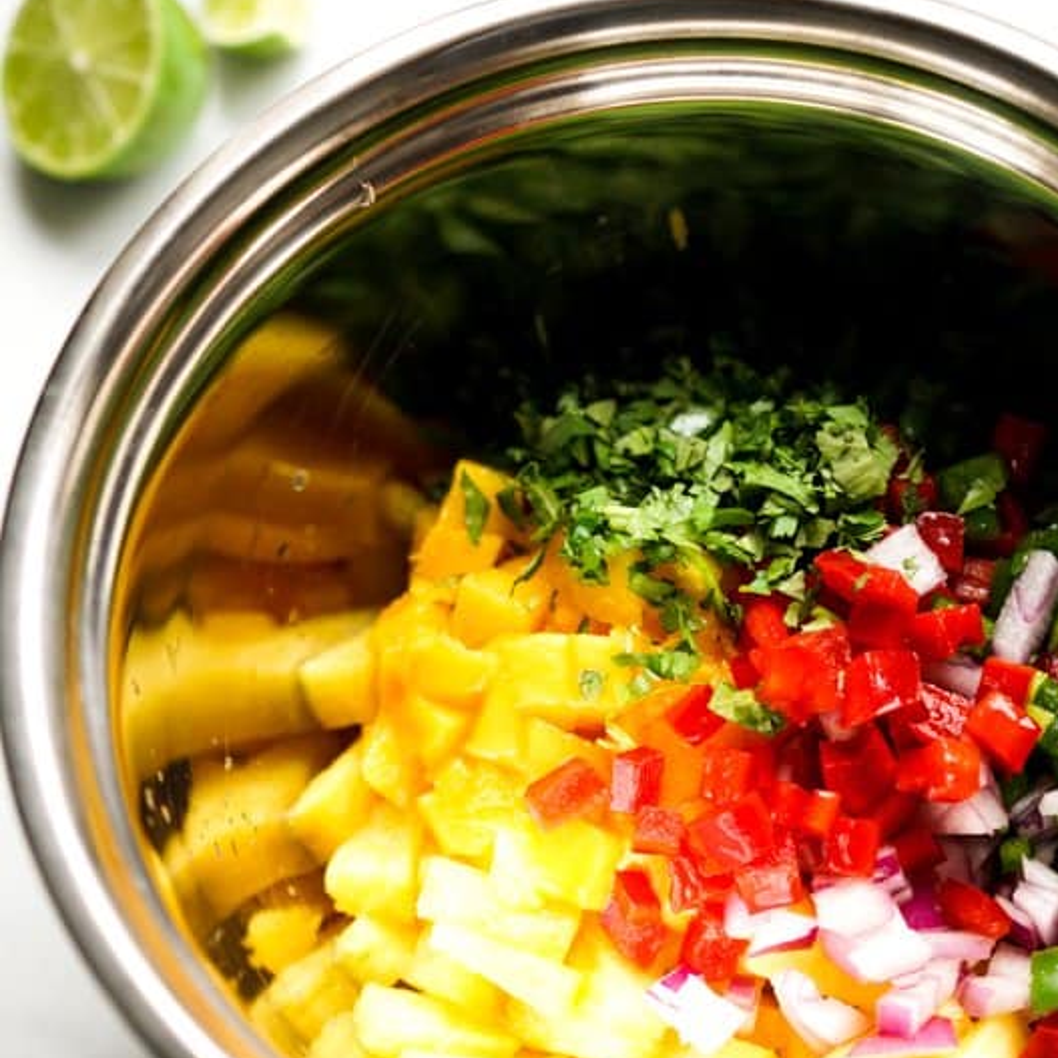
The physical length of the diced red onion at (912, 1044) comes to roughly 0.019 m.
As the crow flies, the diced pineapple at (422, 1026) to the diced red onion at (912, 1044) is 0.090 m.
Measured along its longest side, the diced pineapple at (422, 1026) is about 0.031 m.
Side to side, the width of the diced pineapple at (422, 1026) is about 0.010 m.
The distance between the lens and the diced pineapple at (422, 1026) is 0.449 m.
